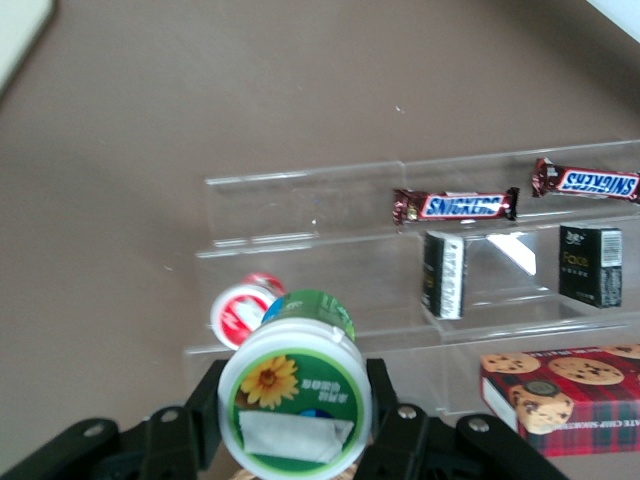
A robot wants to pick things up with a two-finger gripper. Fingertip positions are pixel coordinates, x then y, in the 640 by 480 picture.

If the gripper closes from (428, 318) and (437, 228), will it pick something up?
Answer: No

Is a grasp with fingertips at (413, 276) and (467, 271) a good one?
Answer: Yes

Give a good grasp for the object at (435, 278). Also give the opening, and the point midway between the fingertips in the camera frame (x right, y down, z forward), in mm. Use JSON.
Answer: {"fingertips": [[401, 262], [479, 283]], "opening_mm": 80, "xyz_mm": [114, 32, 378]}

